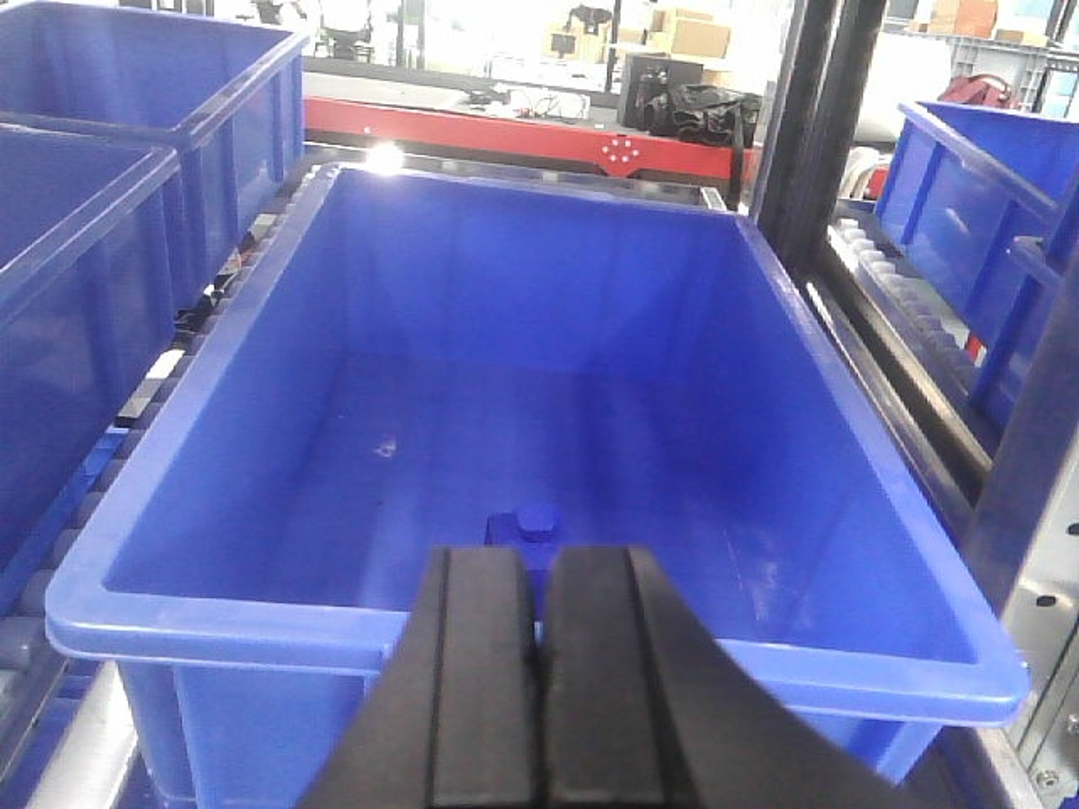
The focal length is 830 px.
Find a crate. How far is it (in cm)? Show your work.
Position in the image: (221, 407)
Edge pixels: (106, 495), (901, 460)
Size in pixels = √((901 - 106)² + (495 - 460)²) = 796 px
Physical size ≈ 36.0 cm
Distance from the camera = focal length · physical size / size in pixels = 830 · 36.0 / 796 = 37.5 cm
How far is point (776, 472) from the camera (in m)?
0.526
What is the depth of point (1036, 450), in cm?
42.0
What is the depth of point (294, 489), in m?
0.559
